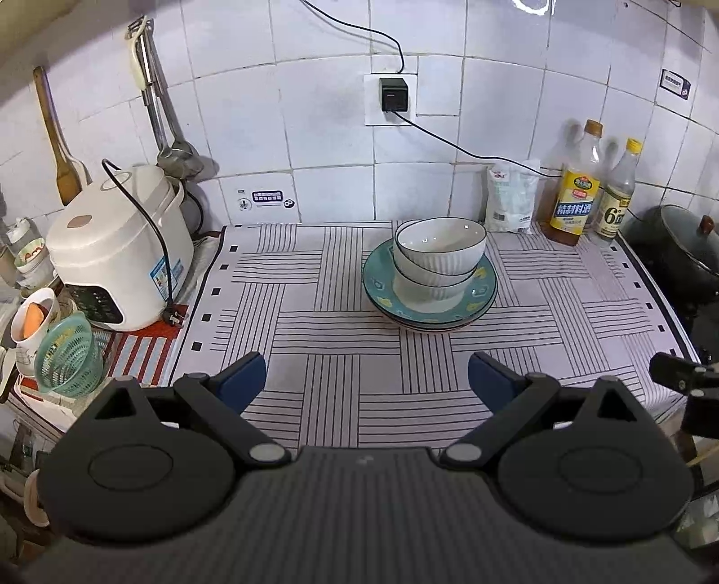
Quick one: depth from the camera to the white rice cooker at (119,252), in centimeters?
Maybe 37.9 centimeters.
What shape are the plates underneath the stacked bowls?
Round
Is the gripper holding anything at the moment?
No, nothing
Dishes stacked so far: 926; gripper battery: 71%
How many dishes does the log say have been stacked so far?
The log says 926 dishes have been stacked so far.
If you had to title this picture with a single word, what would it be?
Kitchen
